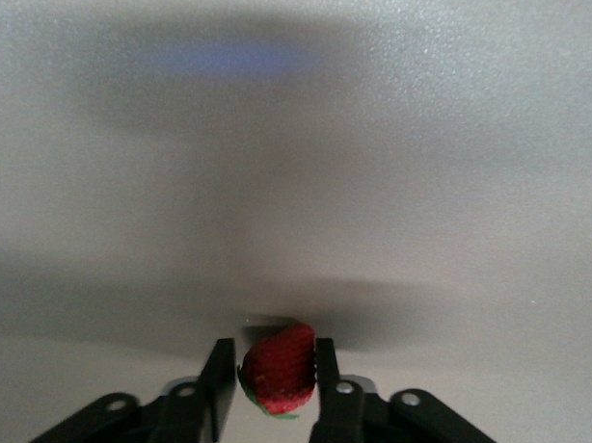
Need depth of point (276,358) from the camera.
5.6 inches
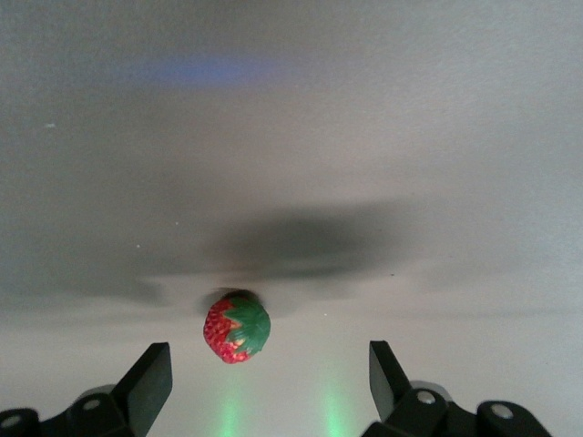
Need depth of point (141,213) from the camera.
5.5 inches
